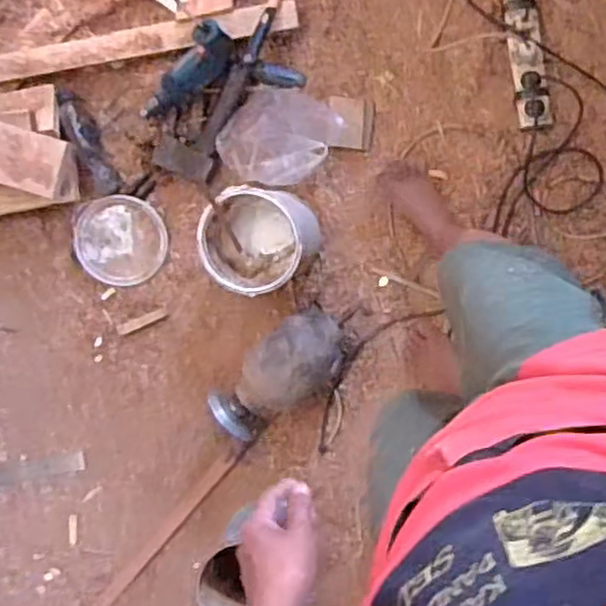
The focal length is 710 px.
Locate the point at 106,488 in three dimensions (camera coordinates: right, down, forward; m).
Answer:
(-0.406, 0.389, 1.619)

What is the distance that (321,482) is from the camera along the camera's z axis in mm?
1511

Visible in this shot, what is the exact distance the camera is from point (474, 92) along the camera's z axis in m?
1.347

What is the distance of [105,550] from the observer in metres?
1.625

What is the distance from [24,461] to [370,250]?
0.885m

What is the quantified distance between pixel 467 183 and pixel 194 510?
0.897m

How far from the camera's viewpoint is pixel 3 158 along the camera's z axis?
1376 mm

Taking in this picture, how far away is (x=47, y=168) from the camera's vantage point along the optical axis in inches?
54.71

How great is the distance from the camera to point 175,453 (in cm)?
158.9

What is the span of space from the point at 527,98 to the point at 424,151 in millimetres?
222

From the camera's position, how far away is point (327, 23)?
139.4 centimetres

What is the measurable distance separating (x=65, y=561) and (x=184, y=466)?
0.339 metres

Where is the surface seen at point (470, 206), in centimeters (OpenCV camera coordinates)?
(33.7, -19.4, 137.5)

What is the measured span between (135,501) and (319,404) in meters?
0.464

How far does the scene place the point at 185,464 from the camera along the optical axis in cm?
158.6

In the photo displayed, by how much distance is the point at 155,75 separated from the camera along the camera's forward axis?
58.61 inches

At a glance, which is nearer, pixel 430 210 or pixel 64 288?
pixel 430 210

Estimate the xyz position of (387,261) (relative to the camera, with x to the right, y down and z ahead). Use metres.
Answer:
(0.176, -0.087, 1.421)

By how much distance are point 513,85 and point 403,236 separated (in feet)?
1.195

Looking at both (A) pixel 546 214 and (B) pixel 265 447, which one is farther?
(B) pixel 265 447
